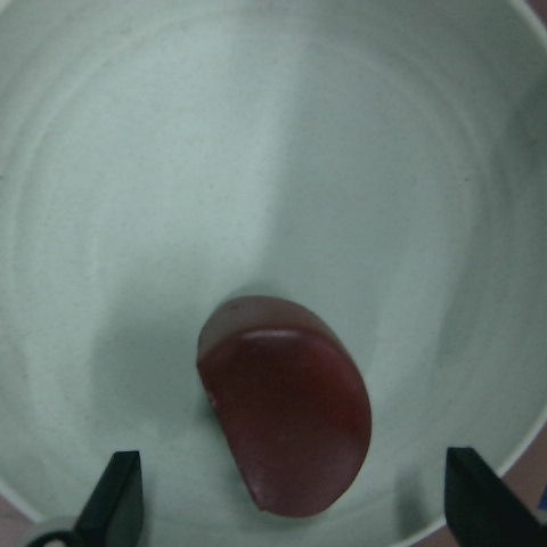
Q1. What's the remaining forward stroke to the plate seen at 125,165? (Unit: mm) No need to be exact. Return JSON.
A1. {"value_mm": 7}

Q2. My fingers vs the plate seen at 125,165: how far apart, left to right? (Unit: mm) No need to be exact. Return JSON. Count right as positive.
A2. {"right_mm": -49}

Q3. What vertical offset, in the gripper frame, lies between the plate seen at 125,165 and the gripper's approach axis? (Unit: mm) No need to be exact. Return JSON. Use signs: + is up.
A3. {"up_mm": 90}

